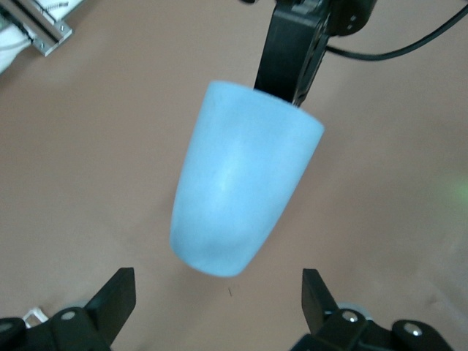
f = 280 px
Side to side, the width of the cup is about 7.9 centimetres.
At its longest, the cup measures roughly 12.7 centimetres.
